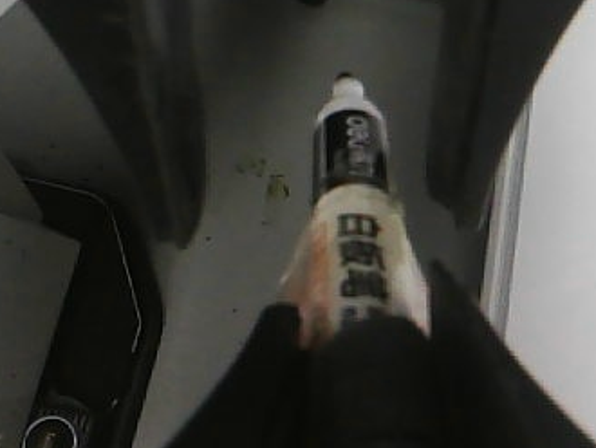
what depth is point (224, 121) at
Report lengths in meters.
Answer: 1.177 m
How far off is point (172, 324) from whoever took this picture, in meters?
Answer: 1.117 m
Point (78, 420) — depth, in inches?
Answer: 37.3 in
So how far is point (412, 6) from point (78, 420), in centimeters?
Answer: 69.5 cm
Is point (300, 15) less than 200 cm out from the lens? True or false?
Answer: True
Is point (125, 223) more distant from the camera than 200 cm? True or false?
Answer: False
